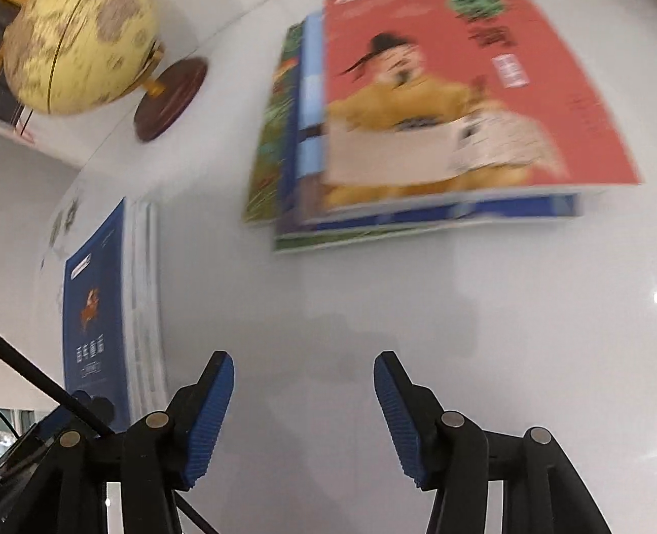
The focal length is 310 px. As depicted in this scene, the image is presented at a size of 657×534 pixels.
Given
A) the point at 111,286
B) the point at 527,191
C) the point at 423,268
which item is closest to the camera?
the point at 527,191

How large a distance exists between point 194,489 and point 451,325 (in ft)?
0.720

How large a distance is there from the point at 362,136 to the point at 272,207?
77 millimetres

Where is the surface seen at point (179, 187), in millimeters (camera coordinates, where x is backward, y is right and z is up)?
(-267, -141, 77)

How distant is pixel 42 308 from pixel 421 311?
2.289 ft

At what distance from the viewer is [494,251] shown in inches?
5.52

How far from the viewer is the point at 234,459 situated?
0.173 m

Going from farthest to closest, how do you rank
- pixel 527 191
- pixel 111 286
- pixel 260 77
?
1. pixel 260 77
2. pixel 111 286
3. pixel 527 191

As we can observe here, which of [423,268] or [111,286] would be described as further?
[111,286]

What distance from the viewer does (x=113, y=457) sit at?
0.058 meters

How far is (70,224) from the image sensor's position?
43.0 cm

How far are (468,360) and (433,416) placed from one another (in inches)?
2.63

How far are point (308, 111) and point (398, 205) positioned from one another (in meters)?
0.091

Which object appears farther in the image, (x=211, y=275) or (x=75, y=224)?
(x=75, y=224)

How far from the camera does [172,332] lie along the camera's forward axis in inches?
8.84

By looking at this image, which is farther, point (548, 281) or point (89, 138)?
point (89, 138)

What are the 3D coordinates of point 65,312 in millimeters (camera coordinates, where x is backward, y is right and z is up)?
(-274, -314, -52)

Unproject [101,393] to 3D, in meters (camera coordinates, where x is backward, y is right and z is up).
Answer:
(-0.205, -0.198, -0.111)

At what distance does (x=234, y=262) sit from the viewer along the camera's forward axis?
8.33 inches

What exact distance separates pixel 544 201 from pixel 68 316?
43.6cm

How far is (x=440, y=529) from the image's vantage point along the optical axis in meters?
0.041

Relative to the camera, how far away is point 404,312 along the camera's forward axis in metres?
0.153

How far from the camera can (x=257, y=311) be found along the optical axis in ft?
0.633
